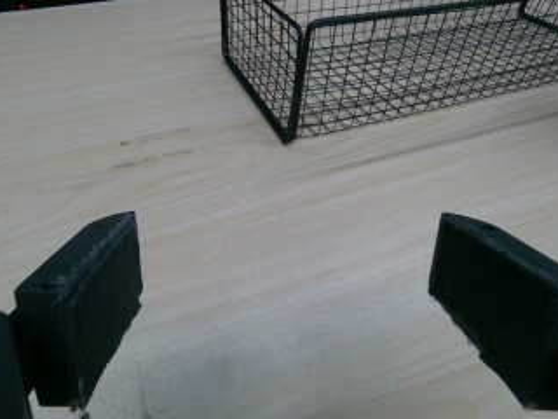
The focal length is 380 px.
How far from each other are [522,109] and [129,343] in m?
0.330

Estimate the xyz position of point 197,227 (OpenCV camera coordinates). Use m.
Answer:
(-0.046, 0.010, 0.213)

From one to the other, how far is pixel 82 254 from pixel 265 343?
11.3 cm

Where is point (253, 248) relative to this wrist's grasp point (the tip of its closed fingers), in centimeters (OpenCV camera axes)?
(-1.6, 1.4, 9.1)

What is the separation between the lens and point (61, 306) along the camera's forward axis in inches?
2.47

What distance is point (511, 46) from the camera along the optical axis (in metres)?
0.394

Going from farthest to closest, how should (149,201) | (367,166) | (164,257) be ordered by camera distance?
(367,166) > (149,201) > (164,257)

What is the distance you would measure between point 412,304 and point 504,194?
109mm

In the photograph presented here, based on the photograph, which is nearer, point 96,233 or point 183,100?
point 96,233

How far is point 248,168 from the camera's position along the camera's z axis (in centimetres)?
25.0

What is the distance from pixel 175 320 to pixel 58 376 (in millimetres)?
110

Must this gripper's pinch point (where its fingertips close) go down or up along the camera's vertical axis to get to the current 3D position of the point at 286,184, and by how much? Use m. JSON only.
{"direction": "up", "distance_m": 0.024}

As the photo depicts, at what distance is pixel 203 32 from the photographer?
0.397m

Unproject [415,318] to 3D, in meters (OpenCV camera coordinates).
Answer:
(0.064, 0.051, 0.182)

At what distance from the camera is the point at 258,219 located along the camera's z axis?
0.220 metres

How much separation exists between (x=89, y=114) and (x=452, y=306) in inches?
11.28

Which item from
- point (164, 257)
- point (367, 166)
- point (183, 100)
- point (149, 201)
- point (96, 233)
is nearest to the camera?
point (96, 233)

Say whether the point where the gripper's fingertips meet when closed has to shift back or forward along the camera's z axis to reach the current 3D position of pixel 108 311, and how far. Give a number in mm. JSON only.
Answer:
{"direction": "back", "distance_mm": 33}

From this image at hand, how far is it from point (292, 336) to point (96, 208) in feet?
0.448

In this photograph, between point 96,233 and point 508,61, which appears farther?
point 508,61

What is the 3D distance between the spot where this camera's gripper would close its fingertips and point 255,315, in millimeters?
78

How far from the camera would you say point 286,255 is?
7.99 inches

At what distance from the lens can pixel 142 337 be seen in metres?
0.167

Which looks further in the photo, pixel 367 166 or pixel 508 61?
pixel 508 61

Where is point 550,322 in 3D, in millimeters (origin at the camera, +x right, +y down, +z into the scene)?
(48, 20, 70)

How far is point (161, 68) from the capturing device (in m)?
0.339

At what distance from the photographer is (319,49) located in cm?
37.3
